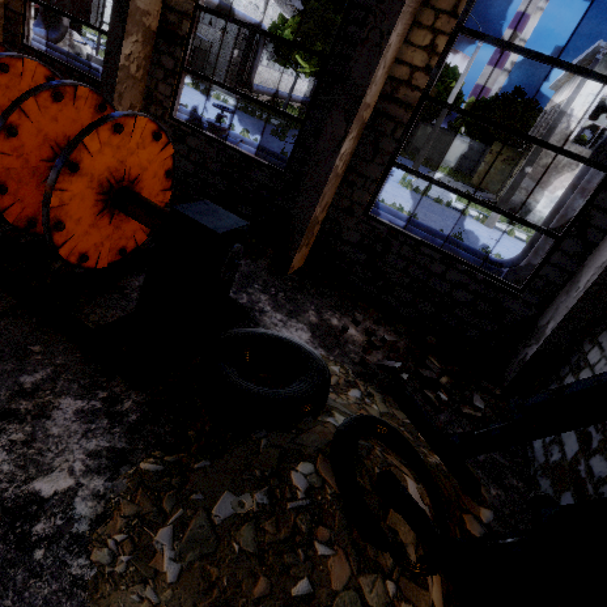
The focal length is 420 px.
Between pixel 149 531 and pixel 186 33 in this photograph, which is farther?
pixel 186 33

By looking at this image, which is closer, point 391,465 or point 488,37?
point 391,465

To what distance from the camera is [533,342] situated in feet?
22.2

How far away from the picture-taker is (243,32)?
3104 centimetres

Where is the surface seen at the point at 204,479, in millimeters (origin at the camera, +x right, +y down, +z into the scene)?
(-817, 1421, 3390)

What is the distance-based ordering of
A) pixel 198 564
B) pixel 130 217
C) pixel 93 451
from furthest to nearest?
pixel 130 217 → pixel 93 451 → pixel 198 564

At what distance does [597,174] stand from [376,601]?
9214mm

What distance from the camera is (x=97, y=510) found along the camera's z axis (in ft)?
9.81

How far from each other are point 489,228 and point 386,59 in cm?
1949

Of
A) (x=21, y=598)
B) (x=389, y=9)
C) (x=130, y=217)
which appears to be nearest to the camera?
(x=21, y=598)

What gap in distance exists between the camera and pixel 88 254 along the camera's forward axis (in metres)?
4.77

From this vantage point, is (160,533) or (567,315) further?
(567,315)

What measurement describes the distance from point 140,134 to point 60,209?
124 cm

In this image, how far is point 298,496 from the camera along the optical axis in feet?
10.5

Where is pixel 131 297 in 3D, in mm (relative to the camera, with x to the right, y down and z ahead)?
(-2284, -83, 5324)

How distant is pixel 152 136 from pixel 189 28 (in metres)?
4.32

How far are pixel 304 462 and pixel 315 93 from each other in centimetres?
618

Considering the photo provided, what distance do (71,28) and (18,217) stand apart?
88.8 feet

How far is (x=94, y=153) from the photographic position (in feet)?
13.4

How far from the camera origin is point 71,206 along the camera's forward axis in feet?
13.6

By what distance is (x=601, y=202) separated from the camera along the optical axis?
6.29m

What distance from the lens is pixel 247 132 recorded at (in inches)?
738

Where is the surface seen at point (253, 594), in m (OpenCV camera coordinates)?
(-0.35, 1.94, 2.85)
